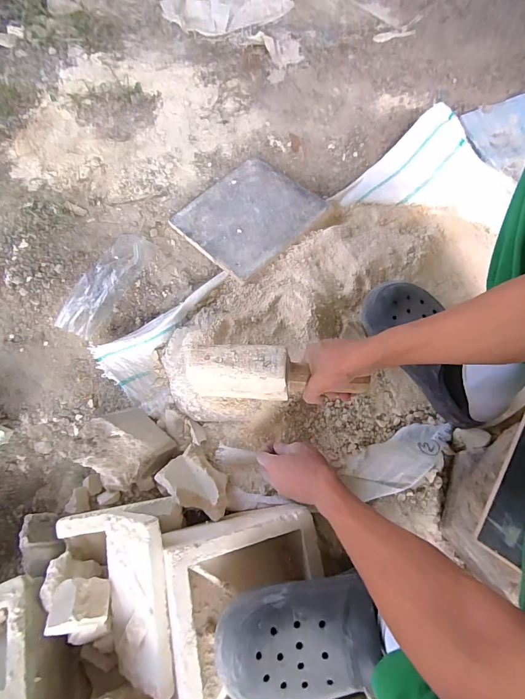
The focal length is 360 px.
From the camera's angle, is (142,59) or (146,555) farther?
(142,59)

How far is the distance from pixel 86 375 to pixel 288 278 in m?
0.412

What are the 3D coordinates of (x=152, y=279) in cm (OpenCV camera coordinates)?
(-22.1, -14.1, 72.9)

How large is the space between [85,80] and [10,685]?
3.827 feet

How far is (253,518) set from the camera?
494 millimetres

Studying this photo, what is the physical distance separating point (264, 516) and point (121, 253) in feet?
1.877

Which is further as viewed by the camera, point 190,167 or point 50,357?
point 190,167

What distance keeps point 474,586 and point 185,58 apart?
1162 mm

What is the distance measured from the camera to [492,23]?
35.65 inches

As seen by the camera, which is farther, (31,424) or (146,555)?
(31,424)

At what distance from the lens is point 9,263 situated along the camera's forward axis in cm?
73.0

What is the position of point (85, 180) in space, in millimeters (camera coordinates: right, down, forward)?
(-396, -378, 805)

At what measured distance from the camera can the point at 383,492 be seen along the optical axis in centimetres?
54.3

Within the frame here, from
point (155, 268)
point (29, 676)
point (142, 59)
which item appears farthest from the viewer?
point (142, 59)

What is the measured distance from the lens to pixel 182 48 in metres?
0.924

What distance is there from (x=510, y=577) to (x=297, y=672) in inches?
11.38

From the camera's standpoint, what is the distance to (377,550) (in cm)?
31.7

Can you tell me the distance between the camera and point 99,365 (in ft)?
2.077

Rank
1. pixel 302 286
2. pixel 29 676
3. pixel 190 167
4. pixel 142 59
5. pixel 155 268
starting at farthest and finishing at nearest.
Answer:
1. pixel 142 59
2. pixel 190 167
3. pixel 155 268
4. pixel 302 286
5. pixel 29 676

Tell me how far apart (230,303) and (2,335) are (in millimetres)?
447

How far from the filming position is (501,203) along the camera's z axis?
711 mm

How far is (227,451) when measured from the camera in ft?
1.894

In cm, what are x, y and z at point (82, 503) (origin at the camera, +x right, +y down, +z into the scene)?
(-28.9, 24.9, 58.0)
